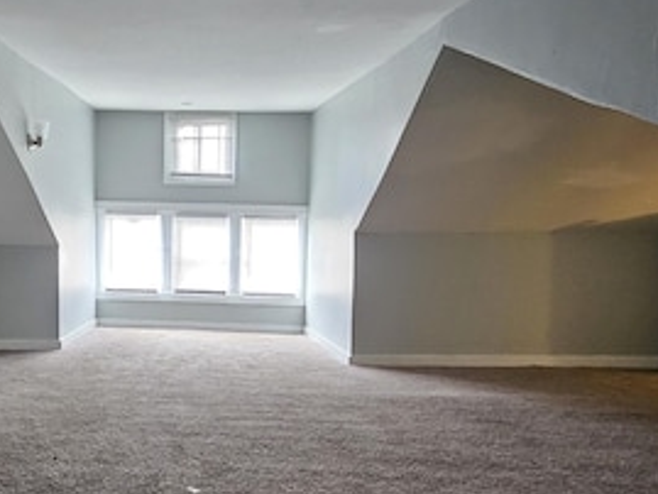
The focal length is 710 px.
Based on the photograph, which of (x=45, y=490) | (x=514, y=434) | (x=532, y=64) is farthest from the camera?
(x=514, y=434)

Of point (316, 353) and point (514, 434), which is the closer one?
point (514, 434)

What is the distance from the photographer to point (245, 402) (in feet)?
14.4

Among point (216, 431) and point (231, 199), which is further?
point (231, 199)

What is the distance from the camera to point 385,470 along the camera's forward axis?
3207 mm

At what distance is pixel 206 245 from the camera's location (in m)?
7.94

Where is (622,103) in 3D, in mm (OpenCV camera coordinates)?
(939, -459, 2709)

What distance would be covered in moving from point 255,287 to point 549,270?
2.98 meters

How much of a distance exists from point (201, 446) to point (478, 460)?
1298mm

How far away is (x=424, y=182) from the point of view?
18.6ft

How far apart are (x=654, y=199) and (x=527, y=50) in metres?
3.34

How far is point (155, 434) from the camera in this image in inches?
138

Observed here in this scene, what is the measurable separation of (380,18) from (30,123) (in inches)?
106

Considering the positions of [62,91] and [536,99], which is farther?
[62,91]

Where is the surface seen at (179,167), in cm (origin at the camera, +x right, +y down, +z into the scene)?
(-169, -87, 787)

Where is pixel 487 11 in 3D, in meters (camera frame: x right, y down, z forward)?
(0.70, -1.10, 3.76)

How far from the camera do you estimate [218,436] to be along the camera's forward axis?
11.7 ft

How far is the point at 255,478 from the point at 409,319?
355cm

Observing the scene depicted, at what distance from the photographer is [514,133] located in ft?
17.1

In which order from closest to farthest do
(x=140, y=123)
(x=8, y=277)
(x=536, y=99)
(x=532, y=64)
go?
(x=532, y=64) < (x=536, y=99) < (x=8, y=277) < (x=140, y=123)

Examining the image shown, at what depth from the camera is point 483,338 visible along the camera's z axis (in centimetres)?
655

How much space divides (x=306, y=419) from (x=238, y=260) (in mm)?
4041

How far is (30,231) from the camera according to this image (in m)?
5.87
